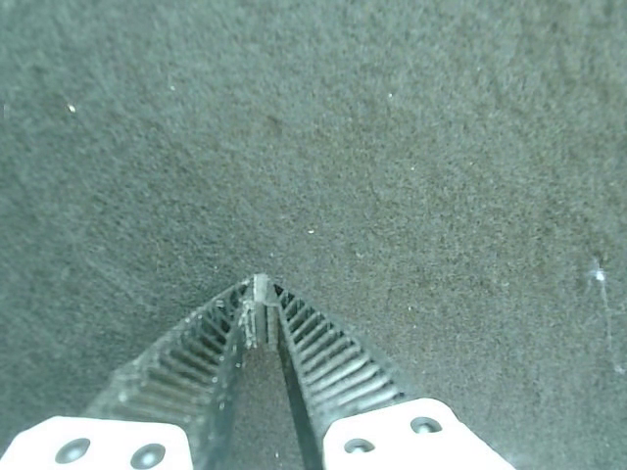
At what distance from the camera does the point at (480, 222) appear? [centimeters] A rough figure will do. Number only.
17

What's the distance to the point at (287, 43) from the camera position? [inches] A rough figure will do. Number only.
6

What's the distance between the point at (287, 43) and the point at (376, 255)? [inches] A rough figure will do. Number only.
3

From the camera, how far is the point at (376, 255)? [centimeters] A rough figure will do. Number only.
16

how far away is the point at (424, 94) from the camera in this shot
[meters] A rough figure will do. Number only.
0.16

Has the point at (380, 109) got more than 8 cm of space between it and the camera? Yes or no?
yes

